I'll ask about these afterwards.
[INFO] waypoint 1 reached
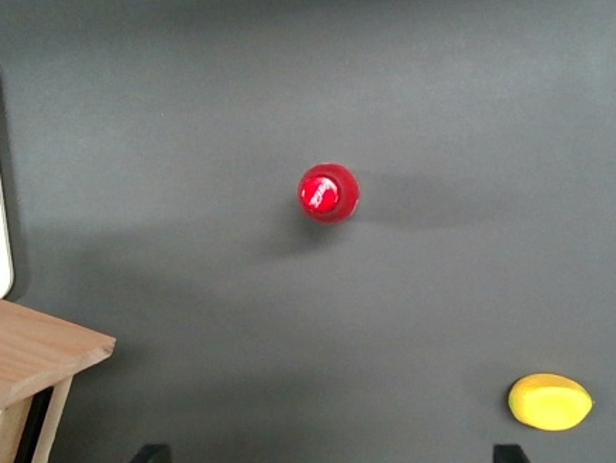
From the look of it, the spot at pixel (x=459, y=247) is 575 mm from the camera.
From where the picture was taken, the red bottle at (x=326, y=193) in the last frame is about 424 mm away.
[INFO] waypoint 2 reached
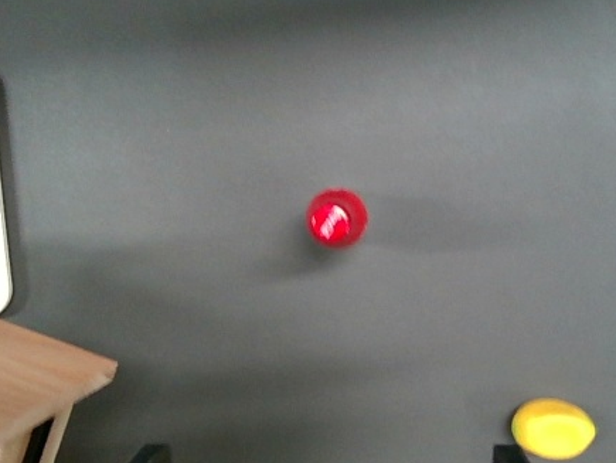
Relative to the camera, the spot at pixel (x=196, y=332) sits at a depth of 596 mm.
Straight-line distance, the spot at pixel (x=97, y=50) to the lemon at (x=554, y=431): 614 mm.
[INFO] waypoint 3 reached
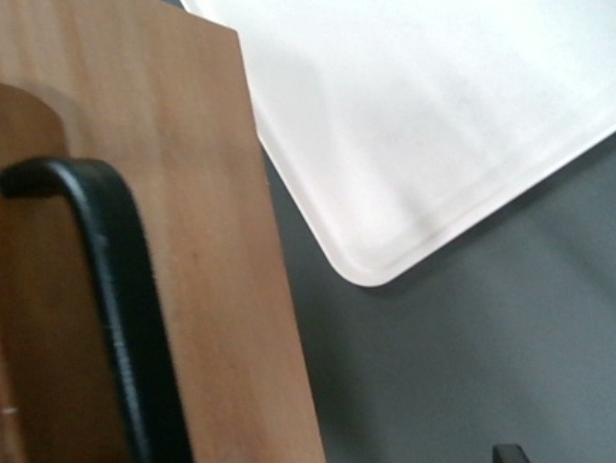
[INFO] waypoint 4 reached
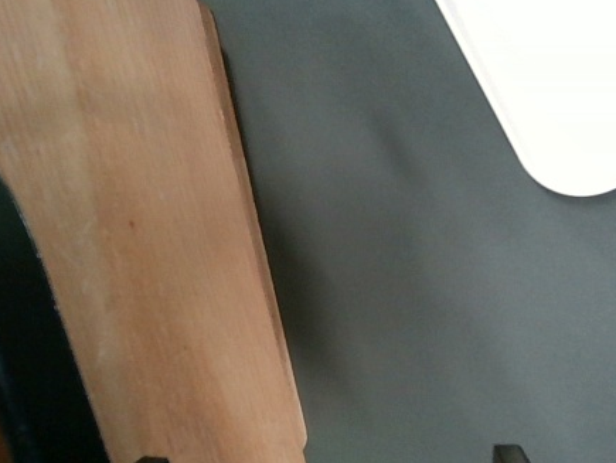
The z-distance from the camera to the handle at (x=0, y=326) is 80 mm.
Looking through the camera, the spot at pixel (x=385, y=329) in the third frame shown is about 382 mm away.
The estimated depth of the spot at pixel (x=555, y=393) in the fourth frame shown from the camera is 321 mm.
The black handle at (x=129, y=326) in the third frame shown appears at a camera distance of 114 mm.
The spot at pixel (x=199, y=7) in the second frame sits 579 mm from the camera.
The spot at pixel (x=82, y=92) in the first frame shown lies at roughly 603 mm from the camera.
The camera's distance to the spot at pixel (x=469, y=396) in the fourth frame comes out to 354 mm.
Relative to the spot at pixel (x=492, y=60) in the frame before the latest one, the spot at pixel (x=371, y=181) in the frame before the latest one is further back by 52 mm.
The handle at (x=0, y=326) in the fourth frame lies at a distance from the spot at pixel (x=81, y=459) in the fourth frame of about 25 mm.
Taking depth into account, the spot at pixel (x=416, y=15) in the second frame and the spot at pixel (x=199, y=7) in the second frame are 221 mm apart.
